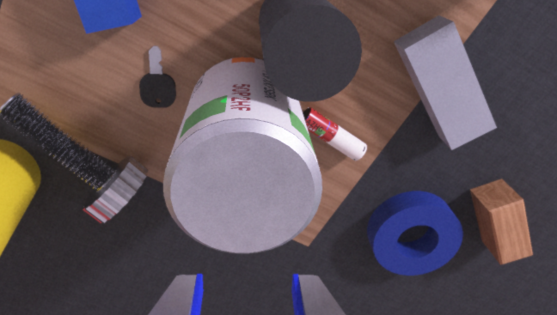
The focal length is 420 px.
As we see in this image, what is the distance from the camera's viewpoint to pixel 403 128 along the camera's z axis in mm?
305

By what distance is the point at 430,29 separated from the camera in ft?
0.85

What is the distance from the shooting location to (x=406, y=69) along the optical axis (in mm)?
284

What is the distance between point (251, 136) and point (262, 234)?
2.08 inches

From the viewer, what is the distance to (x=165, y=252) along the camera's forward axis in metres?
0.35

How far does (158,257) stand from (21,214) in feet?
0.37

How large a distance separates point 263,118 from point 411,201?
0.18 m

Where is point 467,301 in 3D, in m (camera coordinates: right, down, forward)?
(0.168, 0.129, 0.392)

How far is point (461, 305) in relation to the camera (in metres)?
0.39

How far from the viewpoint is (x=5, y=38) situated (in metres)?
0.26

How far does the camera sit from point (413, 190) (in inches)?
13.04

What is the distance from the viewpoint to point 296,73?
0.19 metres

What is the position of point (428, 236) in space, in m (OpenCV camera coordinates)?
(0.120, 0.063, 0.347)
